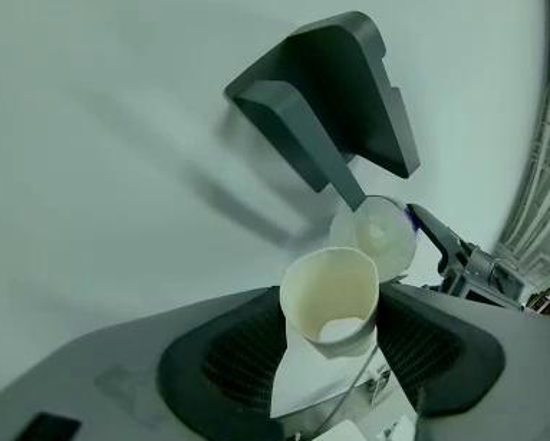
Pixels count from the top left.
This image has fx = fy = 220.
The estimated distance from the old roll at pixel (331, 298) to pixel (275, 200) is 16.6 cm.
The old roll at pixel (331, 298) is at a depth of 10.9 cm.
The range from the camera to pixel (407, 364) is 6.9 cm.
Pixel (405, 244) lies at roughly 21.1 cm from the camera.
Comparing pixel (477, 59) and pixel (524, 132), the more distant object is pixel (524, 132).
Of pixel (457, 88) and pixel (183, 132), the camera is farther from pixel (457, 88).
